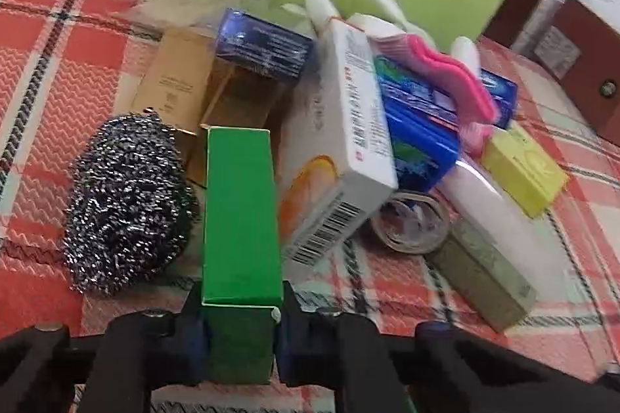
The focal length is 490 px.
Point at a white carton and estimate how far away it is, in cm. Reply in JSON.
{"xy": [335, 171], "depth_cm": 15.9}
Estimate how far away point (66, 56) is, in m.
0.243
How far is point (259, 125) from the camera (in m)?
0.211
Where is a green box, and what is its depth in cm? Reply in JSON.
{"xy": [240, 245], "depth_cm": 12.0}
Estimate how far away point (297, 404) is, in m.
0.157
